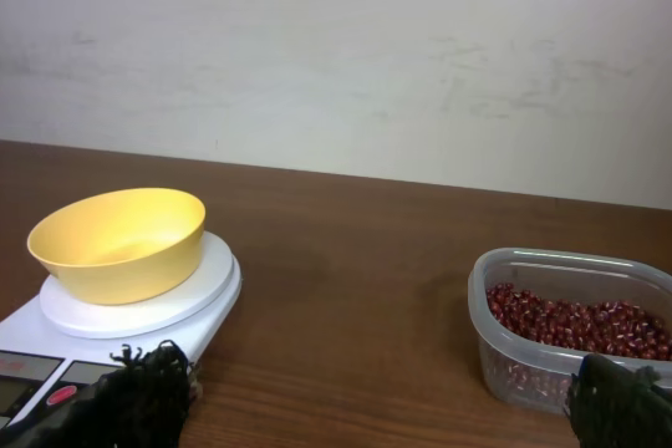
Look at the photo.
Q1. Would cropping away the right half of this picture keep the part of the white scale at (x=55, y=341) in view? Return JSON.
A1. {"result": "yes"}

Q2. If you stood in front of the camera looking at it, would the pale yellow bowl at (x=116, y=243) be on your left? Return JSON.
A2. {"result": "no"}

